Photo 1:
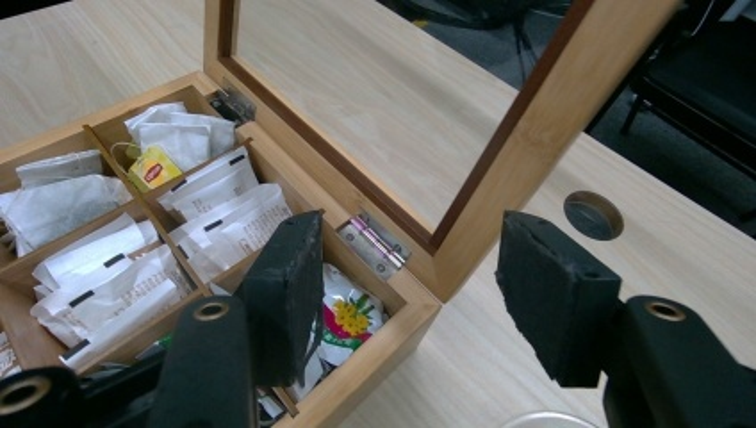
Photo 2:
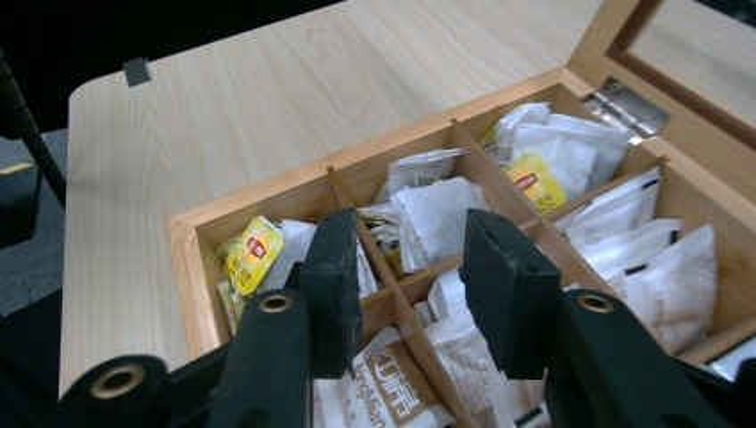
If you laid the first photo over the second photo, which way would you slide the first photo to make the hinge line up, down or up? up
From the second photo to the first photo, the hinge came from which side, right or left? right
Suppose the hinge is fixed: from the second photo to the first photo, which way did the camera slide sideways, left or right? right
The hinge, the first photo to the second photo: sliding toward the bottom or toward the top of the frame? toward the top
